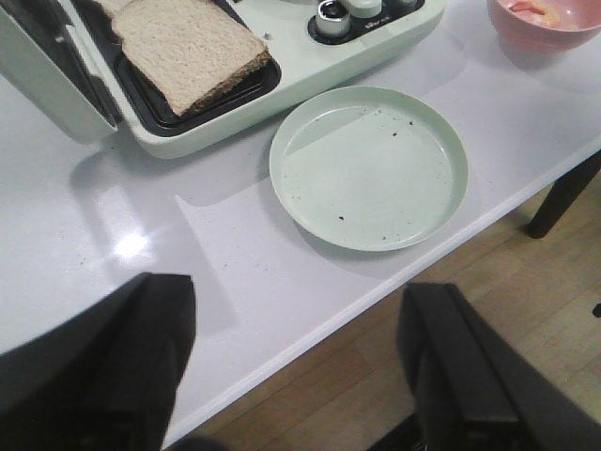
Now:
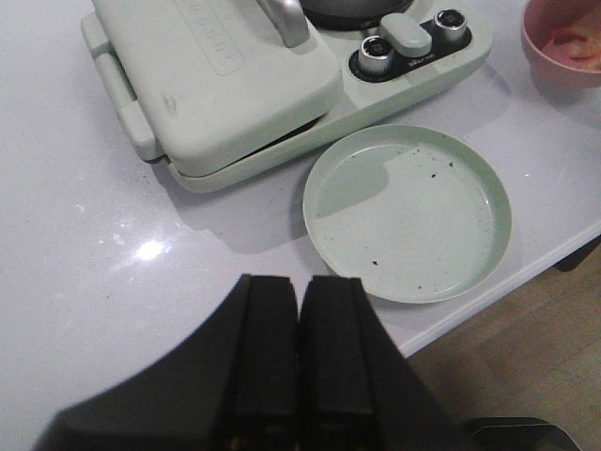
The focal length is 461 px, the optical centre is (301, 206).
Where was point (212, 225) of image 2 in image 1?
[182, 192]
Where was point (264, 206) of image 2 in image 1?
[232, 171]
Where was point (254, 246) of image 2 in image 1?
[223, 209]
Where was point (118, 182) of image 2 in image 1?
[86, 155]
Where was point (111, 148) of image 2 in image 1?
hidden
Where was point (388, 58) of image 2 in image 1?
[344, 20]
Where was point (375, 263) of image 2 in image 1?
[341, 218]
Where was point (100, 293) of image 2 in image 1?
[73, 261]
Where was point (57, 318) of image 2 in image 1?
[32, 287]
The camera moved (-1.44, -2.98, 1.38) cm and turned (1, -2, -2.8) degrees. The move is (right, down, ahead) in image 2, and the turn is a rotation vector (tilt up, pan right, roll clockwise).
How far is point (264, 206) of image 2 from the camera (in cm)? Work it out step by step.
Same point in image 1: (232, 171)
Lens distortion: small
Corrected for the turn = (232, 171) rotated by (-1, 2, 2.8) degrees = (250, 176)
Shift in y = 176 - 206 = -30 px
Pixels from centre = 176 - 206 = -30 px
Depth = (focal length × move down - pixels from centre × move ahead) / shift = (461 × (-2.98) - (-30) × 1.38) / (-30) = (-1373.78 - (-41.4)) / (-30) = -1332.38 / (-30) = 44.4 cm
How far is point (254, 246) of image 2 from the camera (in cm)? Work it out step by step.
Same point in image 1: (223, 209)
Lens distortion: small
Corrected for the turn = (223, 209) rotated by (-1, 2, 2.8) degrees = (239, 214)
Shift in y = 214 - 246 = -32 px
Pixels from centre = 214 - 206 = 8 px
Depth = (focal length × move down - pixels from centre × move ahead) / shift = (461 × (-2.98) - 8 × 1.38) / (-32) = (-1373.78 - 11.04) / (-32) = -1384.82 / (-32) = 43.3 cm
